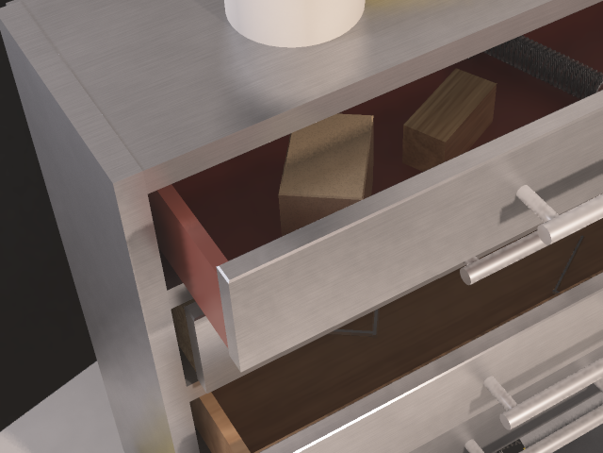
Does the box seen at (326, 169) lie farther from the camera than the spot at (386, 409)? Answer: no
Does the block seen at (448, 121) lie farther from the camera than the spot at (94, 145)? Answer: yes
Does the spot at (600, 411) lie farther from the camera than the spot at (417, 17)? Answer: yes
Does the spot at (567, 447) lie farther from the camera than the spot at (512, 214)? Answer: yes
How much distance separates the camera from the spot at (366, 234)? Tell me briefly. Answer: Around 52.5 cm.
